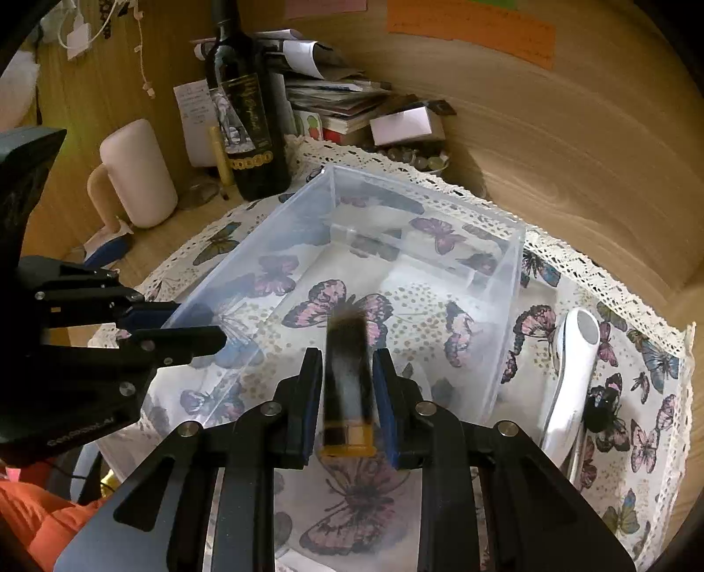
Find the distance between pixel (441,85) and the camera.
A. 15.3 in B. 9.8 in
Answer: B
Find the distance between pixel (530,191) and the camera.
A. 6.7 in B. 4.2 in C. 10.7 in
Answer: C
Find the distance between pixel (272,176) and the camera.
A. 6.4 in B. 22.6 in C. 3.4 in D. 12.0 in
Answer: D
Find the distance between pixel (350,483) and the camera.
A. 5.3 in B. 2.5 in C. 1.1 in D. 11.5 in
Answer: A
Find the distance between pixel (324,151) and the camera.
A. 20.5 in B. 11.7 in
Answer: B
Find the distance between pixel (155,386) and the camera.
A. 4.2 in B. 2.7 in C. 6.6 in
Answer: C
